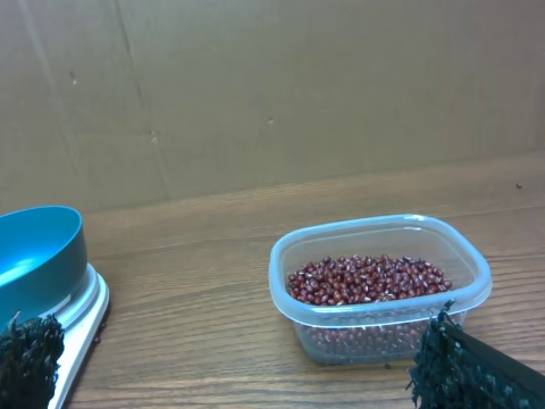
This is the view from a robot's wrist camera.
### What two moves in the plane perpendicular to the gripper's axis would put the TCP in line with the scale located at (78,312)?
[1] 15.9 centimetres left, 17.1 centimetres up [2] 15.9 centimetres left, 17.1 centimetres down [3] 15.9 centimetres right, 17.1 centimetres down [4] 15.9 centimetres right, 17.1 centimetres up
[2]

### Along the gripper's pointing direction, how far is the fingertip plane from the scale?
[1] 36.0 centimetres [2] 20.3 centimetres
[2]

